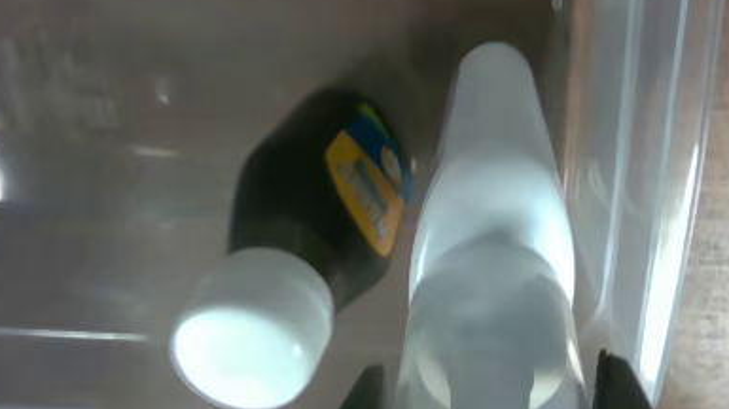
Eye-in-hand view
Compared with the spot at (341, 366), is the spot at (675, 33) farther from the camera? No
Compared with the spot at (40, 252), is the spot at (669, 228) farther from the camera? No
Compared with the spot at (423, 53), is the spot at (288, 355) farther from the camera? No
